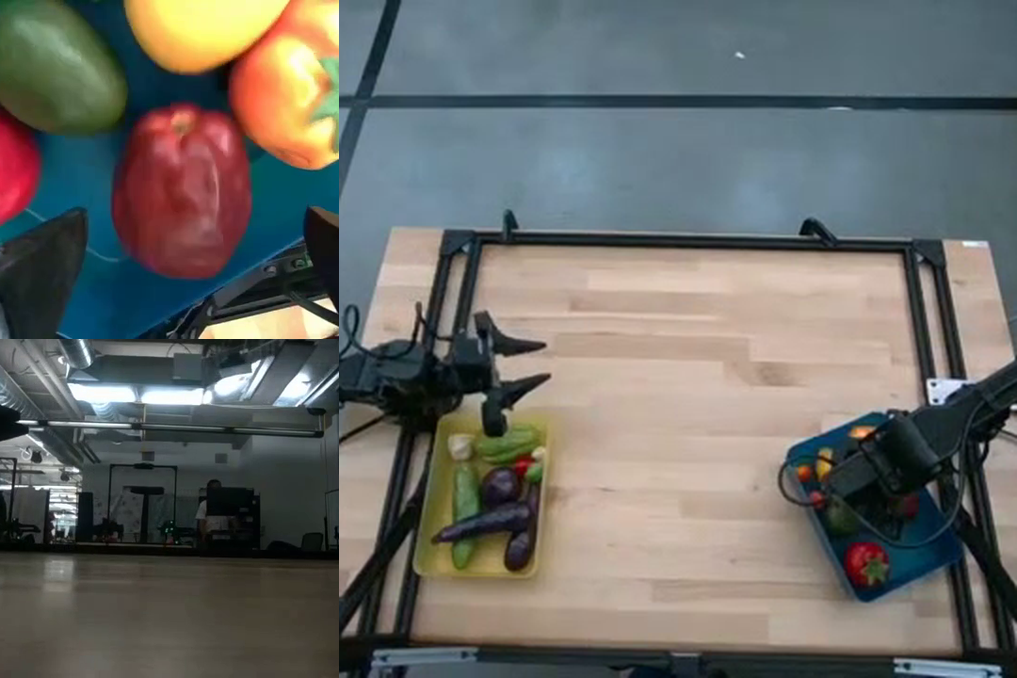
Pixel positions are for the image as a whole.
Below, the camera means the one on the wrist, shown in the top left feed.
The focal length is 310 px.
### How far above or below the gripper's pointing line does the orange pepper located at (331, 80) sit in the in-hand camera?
up: 1.9 inches

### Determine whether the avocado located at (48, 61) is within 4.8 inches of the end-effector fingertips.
yes

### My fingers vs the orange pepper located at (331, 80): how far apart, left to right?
right: 2.1 inches

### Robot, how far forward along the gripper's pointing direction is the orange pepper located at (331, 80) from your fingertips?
1.1 inches

